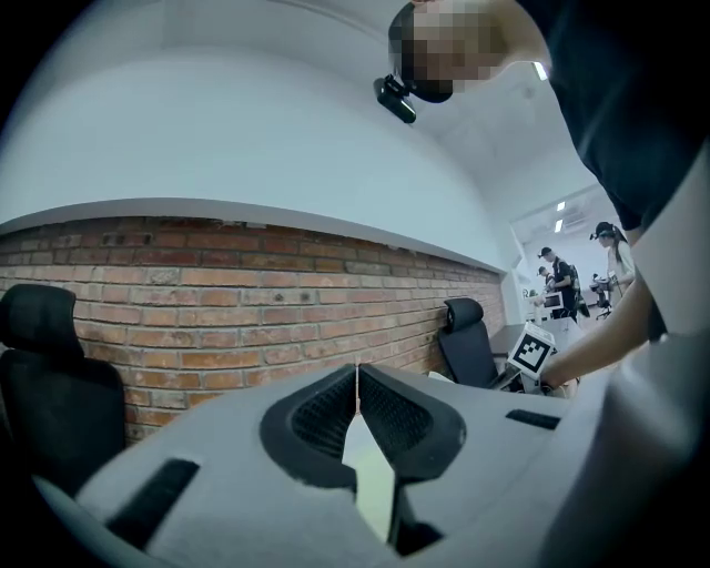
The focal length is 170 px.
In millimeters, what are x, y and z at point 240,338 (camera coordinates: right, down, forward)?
(-328, 160, 414)

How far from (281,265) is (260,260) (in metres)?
0.07

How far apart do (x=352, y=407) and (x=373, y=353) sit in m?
0.57

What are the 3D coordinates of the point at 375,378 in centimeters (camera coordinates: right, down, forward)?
(1.2, 5.4, 8.7)

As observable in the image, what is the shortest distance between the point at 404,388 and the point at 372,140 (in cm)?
111.7

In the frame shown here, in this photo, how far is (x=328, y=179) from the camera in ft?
1.75

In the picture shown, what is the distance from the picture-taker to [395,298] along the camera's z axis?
75.8cm

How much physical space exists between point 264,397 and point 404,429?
7.0cm

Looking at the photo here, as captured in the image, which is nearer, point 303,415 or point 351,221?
point 303,415

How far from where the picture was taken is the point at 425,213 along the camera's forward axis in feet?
2.73

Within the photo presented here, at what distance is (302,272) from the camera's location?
562 mm

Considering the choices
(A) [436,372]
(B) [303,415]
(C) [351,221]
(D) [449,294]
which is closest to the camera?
(B) [303,415]

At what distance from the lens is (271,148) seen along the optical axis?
0.44 meters

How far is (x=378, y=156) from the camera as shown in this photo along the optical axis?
2.459 ft

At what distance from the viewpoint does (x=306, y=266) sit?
57.4 cm

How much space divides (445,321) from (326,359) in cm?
76.8

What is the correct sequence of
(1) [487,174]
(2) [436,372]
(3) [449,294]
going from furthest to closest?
(1) [487,174] → (3) [449,294] → (2) [436,372]

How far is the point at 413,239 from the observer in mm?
707

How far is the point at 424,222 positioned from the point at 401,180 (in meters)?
0.26

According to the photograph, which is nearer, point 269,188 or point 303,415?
point 303,415

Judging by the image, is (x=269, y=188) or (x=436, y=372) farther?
(x=436, y=372)

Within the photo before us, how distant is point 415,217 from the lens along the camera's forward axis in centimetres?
76.0

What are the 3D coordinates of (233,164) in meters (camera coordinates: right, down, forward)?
(-0.351, -0.347, 0.361)
